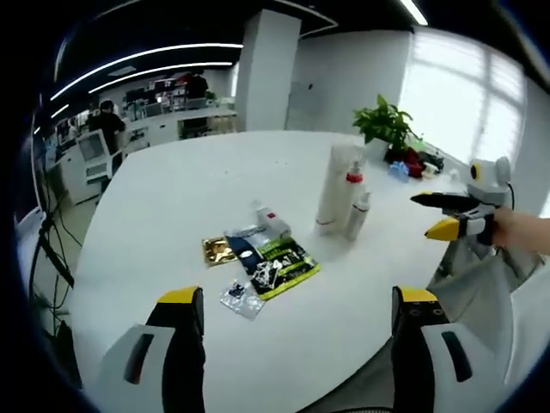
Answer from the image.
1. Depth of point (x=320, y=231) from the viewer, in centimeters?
around 36.6 cm
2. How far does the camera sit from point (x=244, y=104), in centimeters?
around 238.3 cm
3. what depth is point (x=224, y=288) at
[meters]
around 0.247 m
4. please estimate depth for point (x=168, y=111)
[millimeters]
around 3031 mm
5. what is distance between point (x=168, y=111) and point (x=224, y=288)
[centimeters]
around 466.9 cm
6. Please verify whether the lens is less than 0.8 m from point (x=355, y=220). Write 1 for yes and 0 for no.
1
